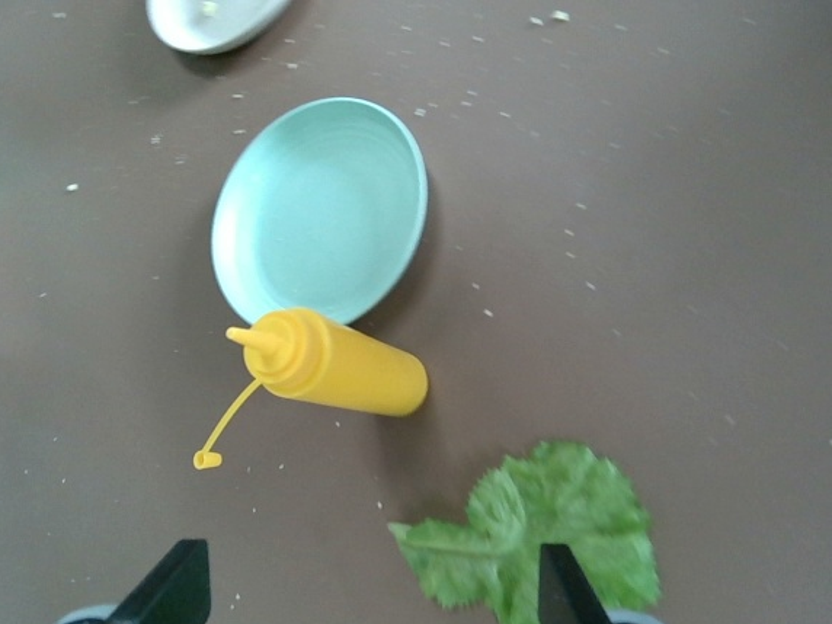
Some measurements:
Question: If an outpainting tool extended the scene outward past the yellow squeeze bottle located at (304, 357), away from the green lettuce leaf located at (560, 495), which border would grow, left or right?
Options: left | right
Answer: left

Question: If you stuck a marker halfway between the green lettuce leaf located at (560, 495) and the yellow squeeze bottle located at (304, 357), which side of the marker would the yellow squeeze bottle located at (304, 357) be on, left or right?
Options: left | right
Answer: left

